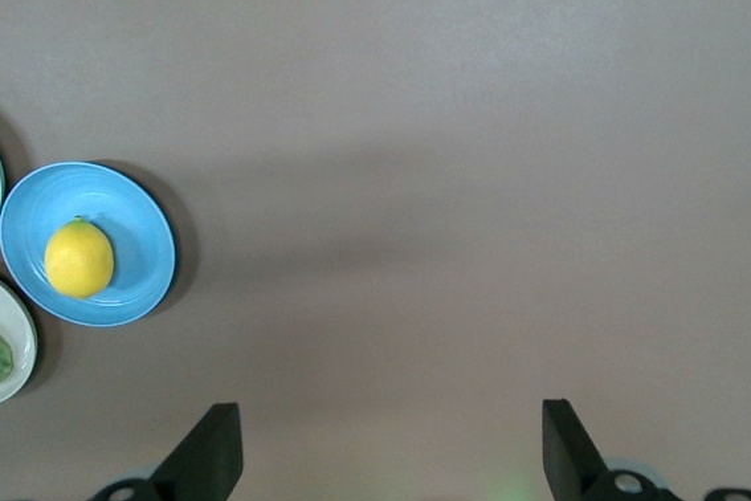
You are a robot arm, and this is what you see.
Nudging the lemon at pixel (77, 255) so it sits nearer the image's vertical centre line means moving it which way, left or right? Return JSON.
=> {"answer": "right"}
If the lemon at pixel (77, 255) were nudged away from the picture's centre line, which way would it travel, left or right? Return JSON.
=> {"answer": "left"}
